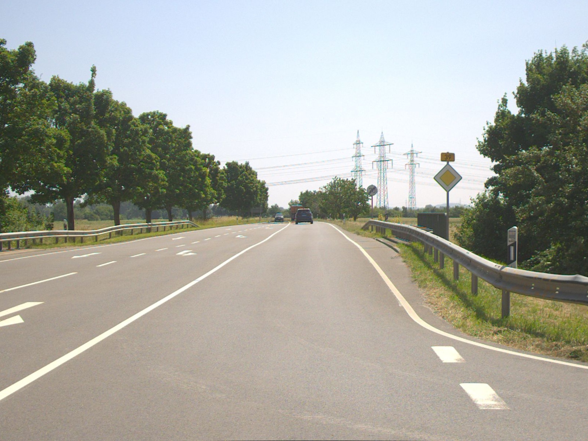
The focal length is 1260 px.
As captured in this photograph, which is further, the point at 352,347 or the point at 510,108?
the point at 510,108

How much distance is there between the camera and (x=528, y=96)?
55008mm

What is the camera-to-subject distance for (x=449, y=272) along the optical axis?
85.7 ft

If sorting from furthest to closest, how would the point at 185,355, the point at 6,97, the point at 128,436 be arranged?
the point at 6,97
the point at 185,355
the point at 128,436

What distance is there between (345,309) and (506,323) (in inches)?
151

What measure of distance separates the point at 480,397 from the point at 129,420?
298cm

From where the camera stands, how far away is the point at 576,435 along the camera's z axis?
866 cm

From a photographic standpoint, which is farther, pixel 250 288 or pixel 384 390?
pixel 250 288

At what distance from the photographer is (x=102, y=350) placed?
13976 millimetres

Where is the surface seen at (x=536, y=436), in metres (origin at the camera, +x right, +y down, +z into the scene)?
(1.65, 1.46, 8.54)

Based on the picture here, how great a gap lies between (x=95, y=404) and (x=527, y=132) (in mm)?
46674

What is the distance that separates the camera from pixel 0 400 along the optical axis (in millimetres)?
10093

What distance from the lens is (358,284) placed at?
80.8ft

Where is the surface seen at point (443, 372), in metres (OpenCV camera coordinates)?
(1.44, 1.45, 12.05)

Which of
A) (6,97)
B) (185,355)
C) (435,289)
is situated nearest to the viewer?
(185,355)

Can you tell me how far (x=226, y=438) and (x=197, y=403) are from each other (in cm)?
160

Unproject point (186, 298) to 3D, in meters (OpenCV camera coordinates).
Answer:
(-1.83, 1.31, 21.41)

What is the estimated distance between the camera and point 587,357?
13.1 m

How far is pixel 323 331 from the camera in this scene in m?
16.0

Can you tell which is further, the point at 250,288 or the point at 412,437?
the point at 250,288

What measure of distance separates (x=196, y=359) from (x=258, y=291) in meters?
9.73

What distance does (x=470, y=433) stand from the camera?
8815 mm

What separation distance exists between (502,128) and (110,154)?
2282cm
